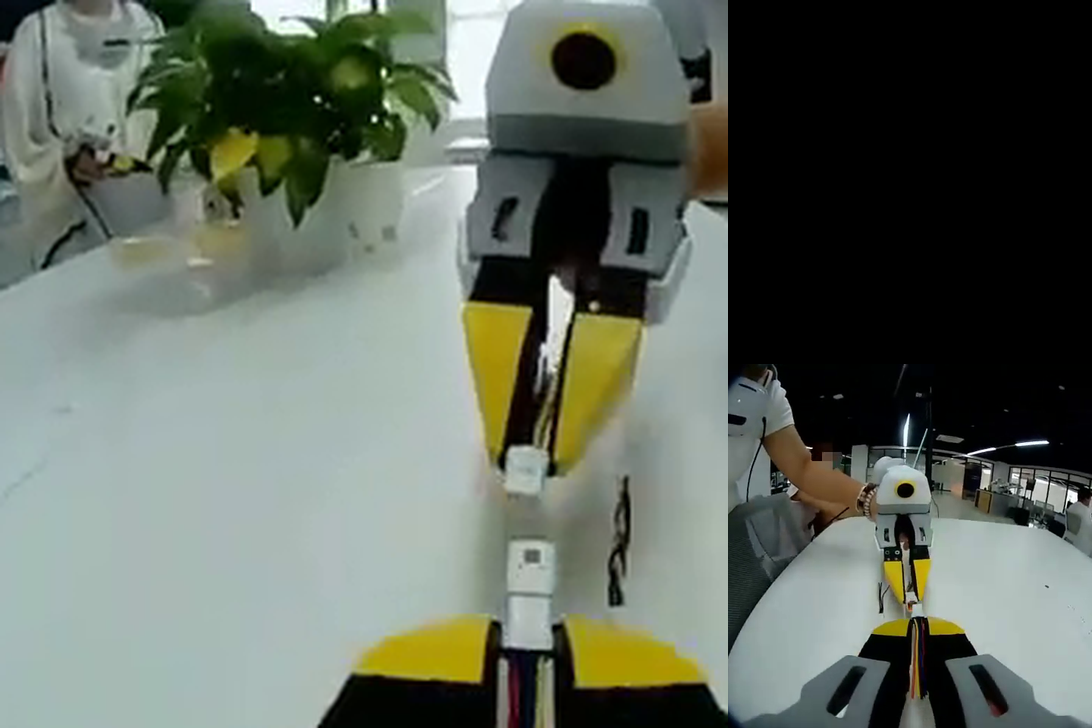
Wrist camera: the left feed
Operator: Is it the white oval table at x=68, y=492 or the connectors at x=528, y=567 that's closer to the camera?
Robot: The connectors
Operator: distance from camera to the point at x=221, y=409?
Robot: 37.3 centimeters
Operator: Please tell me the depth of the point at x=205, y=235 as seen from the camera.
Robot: 59.7 centimeters
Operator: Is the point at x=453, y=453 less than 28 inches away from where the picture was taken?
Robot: Yes
